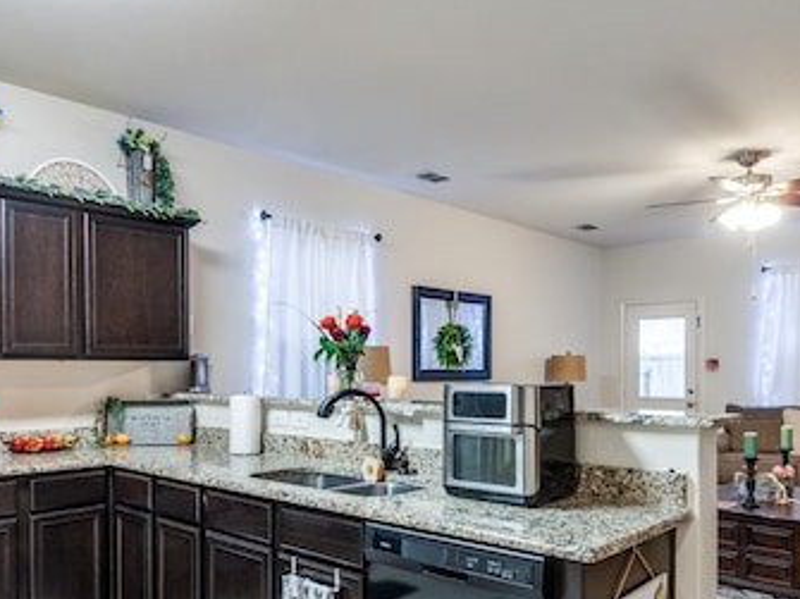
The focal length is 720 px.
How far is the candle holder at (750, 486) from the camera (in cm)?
424.6
